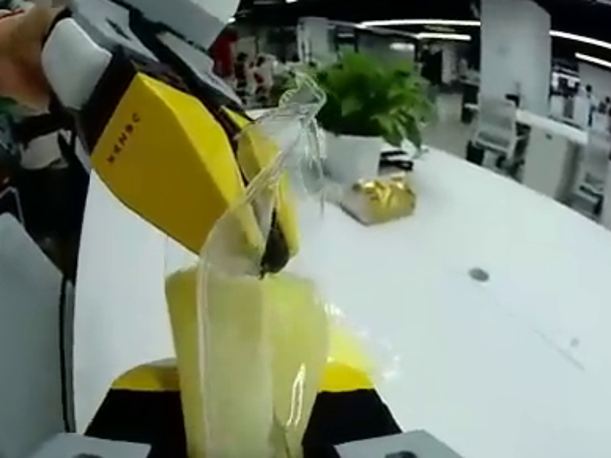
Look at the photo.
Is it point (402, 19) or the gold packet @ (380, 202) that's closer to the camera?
gold packet @ (380, 202)
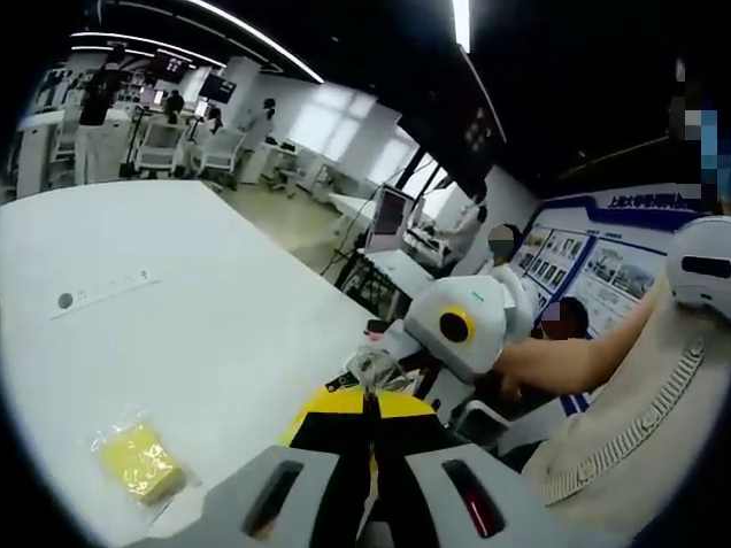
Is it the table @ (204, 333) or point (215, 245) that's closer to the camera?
table @ (204, 333)
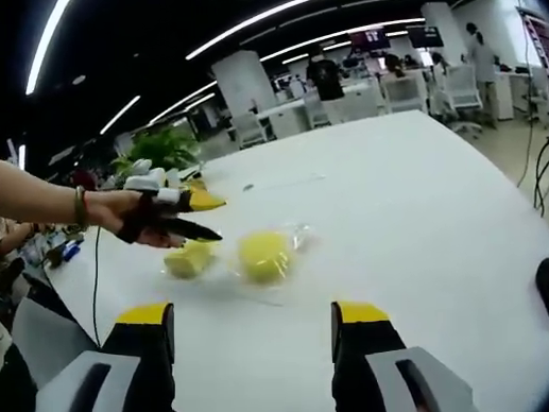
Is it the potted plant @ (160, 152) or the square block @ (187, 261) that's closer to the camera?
square block
